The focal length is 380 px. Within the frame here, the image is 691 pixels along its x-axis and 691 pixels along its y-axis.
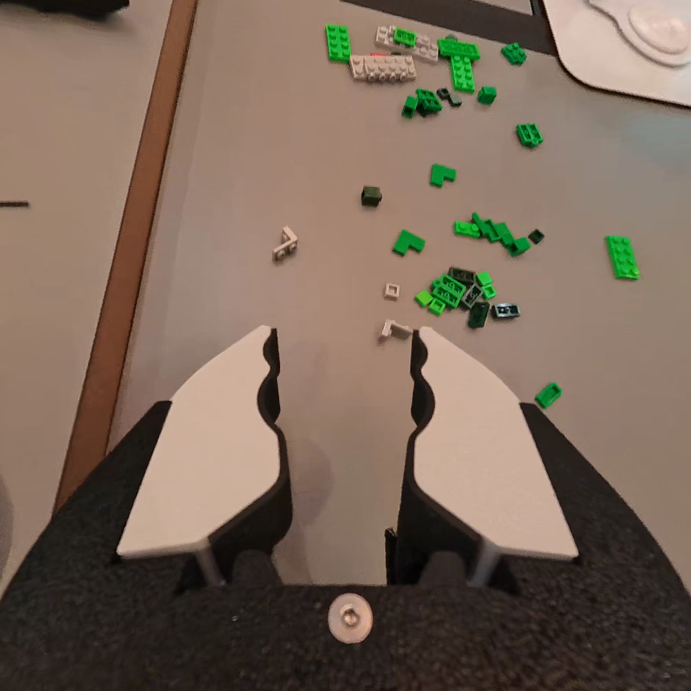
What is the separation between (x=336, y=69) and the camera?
267mm

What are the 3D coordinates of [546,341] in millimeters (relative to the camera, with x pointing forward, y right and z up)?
(226, 121, 2)

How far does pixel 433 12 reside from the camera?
12.28 inches

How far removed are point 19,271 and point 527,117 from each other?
33.6 cm

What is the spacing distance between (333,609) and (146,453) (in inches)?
1.97

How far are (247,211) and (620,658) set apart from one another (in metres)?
0.222

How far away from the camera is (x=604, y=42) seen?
34.2 centimetres

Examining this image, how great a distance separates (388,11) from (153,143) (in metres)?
0.228

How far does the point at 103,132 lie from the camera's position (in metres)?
0.178

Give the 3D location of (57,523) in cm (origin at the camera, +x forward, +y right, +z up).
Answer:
(6.4, -4.9, -3.1)

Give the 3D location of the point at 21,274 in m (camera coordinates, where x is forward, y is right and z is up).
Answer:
(0.149, -0.127, 0.027)

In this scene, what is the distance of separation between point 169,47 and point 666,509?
1.231 feet

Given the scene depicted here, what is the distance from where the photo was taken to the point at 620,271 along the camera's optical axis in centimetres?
25.3

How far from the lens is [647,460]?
21.2cm

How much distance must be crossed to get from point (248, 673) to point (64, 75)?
25.2 cm

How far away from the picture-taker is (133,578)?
0.056 metres

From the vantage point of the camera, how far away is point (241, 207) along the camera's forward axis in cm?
21.5

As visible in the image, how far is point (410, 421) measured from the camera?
19.2cm
